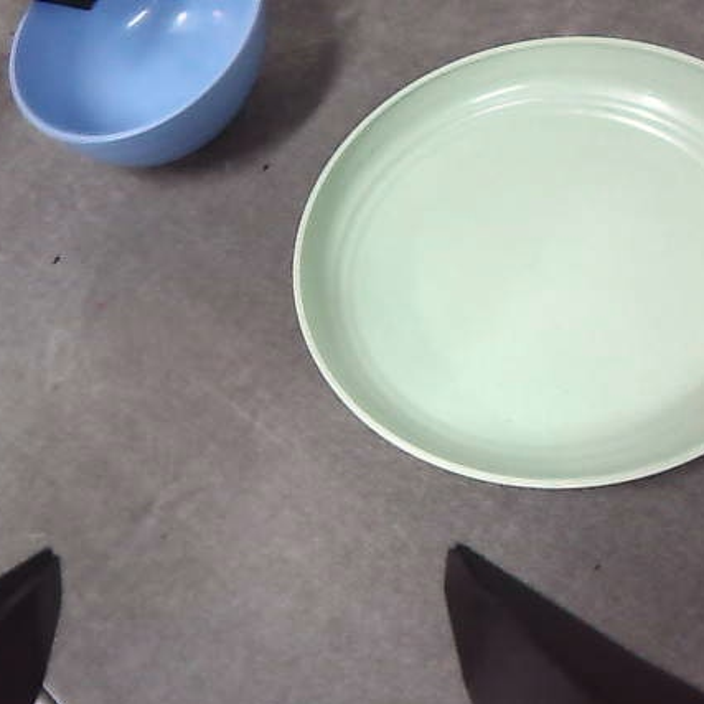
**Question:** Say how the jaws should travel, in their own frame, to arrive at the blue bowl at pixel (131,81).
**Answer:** Left: 6.9 cm, up: 8.4 cm, forward: 35.5 cm

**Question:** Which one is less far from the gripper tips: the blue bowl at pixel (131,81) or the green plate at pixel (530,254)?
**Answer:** The green plate

